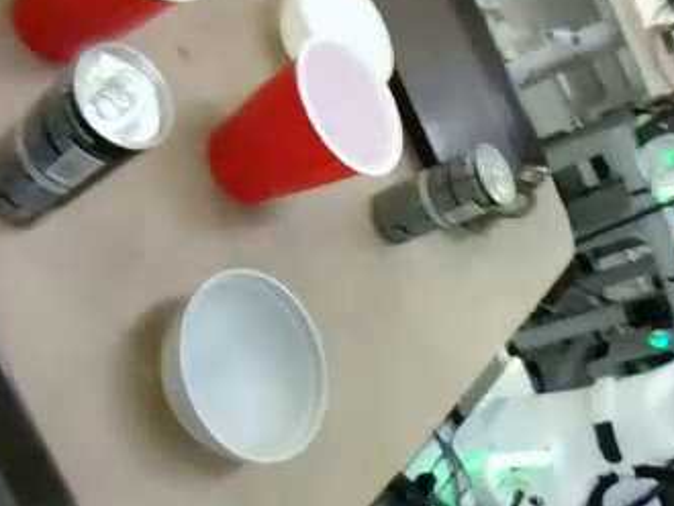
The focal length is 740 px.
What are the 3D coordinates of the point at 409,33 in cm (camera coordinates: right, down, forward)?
(7.9, -24.0, 78.4)

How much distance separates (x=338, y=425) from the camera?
52.8 cm

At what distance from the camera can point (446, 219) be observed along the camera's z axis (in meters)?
0.606

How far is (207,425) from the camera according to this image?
395mm

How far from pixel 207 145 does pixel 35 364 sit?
20.6 cm

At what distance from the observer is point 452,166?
0.583m

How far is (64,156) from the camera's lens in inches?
12.45

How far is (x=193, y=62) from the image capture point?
20.46 inches

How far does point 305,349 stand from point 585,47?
1829mm

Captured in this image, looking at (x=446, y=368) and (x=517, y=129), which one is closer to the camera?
(x=446, y=368)

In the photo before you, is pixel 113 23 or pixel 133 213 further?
pixel 133 213

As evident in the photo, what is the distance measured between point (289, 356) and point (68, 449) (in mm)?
166

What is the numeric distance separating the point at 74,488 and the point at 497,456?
65.7 cm

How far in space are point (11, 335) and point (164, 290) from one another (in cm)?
10.9

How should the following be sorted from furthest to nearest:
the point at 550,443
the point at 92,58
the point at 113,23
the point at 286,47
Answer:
1. the point at 550,443
2. the point at 286,47
3. the point at 113,23
4. the point at 92,58

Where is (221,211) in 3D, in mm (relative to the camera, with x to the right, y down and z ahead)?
(-78, -29, 500)

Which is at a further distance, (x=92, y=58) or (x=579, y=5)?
(x=579, y=5)

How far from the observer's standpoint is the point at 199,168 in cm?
49.6

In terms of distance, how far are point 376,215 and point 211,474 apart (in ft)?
0.940

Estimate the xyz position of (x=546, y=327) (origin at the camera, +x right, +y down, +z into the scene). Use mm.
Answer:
(740, 259, 2539)

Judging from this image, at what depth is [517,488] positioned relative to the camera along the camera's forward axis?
2.915ft

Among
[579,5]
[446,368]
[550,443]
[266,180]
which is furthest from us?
[579,5]

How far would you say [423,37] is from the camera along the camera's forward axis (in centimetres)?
80.9
